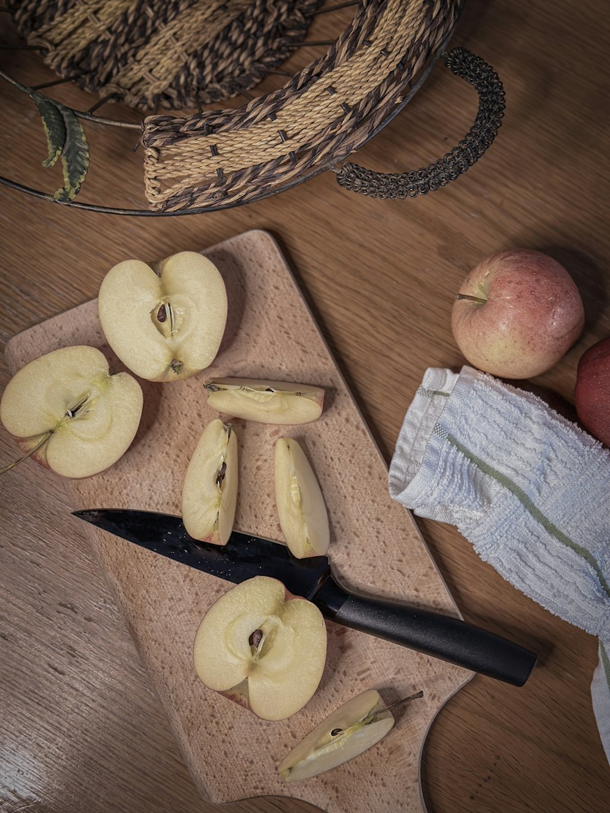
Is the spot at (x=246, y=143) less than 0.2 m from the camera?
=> No
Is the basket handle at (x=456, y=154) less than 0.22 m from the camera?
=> No
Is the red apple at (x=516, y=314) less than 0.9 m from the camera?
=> Yes
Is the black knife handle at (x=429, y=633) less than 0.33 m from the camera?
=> No
